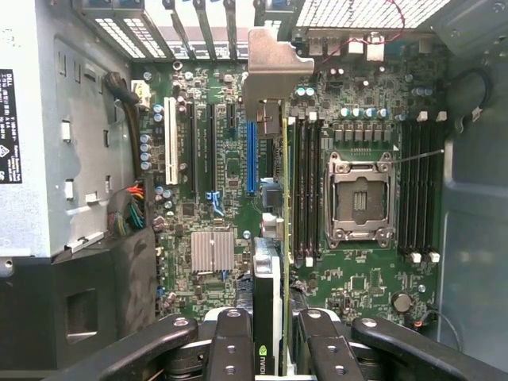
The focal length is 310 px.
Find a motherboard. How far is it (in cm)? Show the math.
Location: (360, 117)
Endpoints: (154, 179), (440, 183)
Apparent size = √((440 − 154)² + (183 − 179)²) = 286 px
Real size ≈ 30.5 cm
Distance from the camera = focal length × real size / apparent size = 310 × 30.5 / 286 = 33.1 cm
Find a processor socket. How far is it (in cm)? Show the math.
Location: (359, 186)
Endpoints: (359, 161), (359, 240)
Apparent size = 240 − 161 = 79 px
Real size ≈ 8.4 cm
Distance from the camera = focal length × real size / apparent size = 310 × 8.4 / 79 = 33.0 cm
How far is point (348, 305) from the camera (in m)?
0.343
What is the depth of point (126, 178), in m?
0.305
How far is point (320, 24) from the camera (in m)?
0.277
